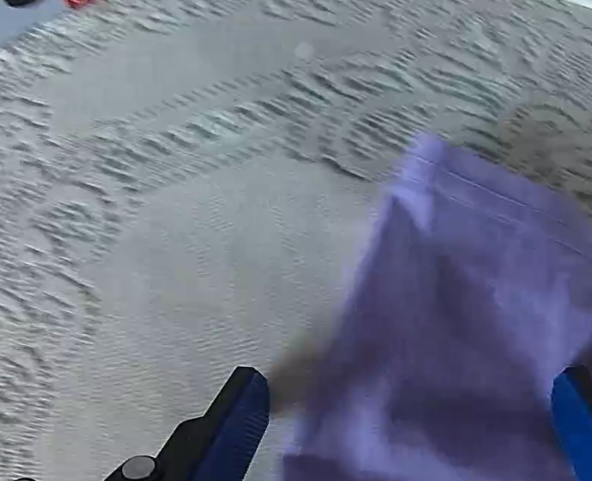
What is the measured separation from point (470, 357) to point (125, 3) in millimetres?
241

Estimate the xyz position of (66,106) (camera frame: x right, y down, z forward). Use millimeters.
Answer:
(-115, -63, 199)

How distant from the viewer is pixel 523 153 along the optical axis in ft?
0.528

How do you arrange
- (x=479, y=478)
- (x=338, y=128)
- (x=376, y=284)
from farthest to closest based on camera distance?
(x=338, y=128), (x=376, y=284), (x=479, y=478)

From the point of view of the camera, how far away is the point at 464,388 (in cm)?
12.5

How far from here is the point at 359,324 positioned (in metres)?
0.138

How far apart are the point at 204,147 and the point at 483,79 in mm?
118

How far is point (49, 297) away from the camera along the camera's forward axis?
167 mm

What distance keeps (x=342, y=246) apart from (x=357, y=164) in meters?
0.034

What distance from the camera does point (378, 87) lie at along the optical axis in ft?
0.590

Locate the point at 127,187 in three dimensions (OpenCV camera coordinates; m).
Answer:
(-0.069, -0.021, 0.177)

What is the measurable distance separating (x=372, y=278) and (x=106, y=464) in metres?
0.117

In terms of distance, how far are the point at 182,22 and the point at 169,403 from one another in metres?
0.173

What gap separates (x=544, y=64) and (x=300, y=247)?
0.135m

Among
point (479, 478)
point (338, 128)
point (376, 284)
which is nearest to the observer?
point (479, 478)

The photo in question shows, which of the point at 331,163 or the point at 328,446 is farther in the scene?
the point at 331,163

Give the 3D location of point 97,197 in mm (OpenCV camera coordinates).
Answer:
(-83, -17, 178)

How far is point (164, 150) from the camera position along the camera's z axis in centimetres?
18.0

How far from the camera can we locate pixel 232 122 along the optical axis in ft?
0.594

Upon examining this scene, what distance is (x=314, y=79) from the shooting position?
0.185 meters

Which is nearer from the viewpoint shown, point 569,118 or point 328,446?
point 328,446

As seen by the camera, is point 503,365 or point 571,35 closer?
point 503,365

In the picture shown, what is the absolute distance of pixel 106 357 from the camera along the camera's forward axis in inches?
6.12
